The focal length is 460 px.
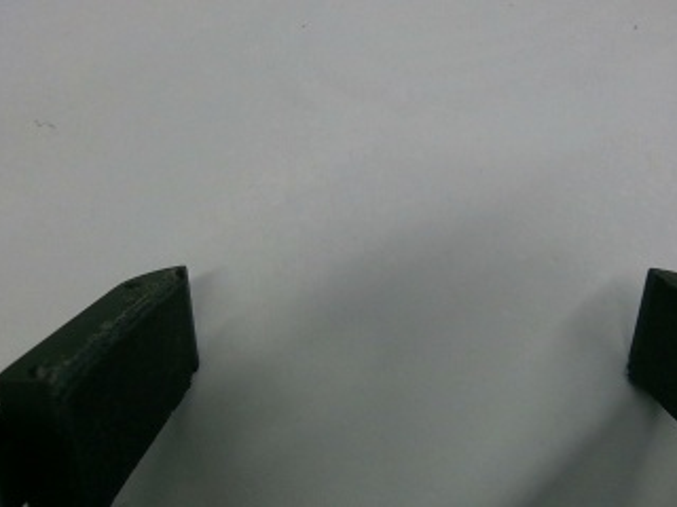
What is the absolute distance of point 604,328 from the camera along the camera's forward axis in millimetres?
98

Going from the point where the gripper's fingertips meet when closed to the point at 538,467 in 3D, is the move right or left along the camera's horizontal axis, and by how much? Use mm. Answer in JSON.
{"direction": "right", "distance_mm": 22}

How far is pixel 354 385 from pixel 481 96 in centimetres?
8.9

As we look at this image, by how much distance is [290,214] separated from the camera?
0.12 meters

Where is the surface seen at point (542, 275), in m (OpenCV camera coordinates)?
(0.048, 0.005, 0.105)

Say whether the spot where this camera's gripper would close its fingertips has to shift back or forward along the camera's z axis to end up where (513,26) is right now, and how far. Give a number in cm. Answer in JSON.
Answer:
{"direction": "forward", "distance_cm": 2.9}

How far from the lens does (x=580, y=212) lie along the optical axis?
0.366 feet

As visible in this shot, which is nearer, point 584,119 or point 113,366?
point 113,366

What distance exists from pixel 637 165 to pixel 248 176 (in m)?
0.10

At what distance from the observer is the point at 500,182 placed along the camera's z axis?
0.12 meters

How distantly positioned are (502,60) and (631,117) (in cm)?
4.1

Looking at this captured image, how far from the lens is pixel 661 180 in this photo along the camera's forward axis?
11.3 cm

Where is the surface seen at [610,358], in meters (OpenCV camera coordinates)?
(0.059, 0.023, 0.095)

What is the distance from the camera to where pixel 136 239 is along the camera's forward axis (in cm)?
11.8

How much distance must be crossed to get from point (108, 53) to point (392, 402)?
0.445ft

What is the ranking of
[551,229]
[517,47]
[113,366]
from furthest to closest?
[517,47] > [551,229] > [113,366]

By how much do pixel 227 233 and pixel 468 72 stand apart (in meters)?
0.08

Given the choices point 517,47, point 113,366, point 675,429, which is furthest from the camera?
point 517,47

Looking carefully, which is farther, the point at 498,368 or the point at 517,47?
the point at 517,47

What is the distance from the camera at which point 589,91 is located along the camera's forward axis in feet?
0.42

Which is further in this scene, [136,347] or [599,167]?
[599,167]

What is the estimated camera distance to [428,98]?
13.1 cm

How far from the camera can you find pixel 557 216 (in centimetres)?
11.1

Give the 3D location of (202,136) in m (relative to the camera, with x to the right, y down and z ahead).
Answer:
(-0.038, -0.033, 0.131)

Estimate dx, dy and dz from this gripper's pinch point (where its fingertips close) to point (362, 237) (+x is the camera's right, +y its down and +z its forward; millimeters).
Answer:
(-12, -11, 1)

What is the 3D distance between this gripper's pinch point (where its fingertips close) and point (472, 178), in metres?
0.03

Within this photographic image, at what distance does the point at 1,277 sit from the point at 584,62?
0.17m
